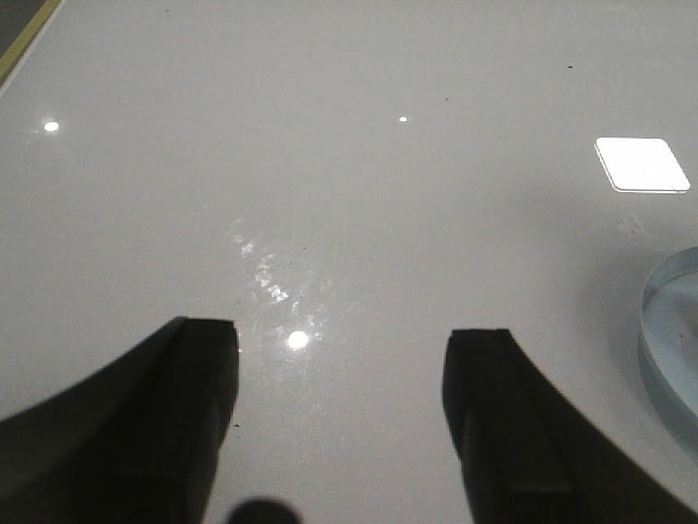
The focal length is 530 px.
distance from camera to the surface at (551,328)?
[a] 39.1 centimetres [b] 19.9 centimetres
a
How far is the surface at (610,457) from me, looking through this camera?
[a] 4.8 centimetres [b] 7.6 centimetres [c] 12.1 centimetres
b
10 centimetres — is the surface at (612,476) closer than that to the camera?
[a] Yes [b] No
a
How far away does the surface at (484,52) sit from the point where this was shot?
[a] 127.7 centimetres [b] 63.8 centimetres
b
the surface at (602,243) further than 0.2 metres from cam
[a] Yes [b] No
a
